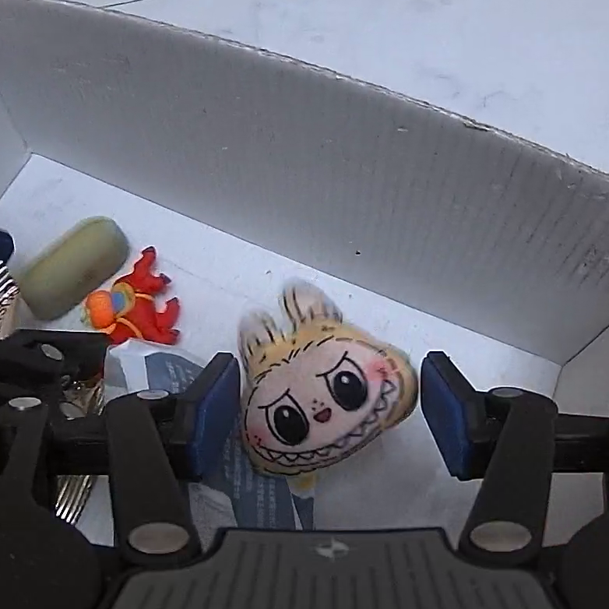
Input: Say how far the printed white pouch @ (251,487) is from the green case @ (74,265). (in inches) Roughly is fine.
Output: 5 in
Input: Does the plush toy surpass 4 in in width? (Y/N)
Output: N
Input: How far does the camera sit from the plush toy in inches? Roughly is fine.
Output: 5 in
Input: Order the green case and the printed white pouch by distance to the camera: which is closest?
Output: the printed white pouch
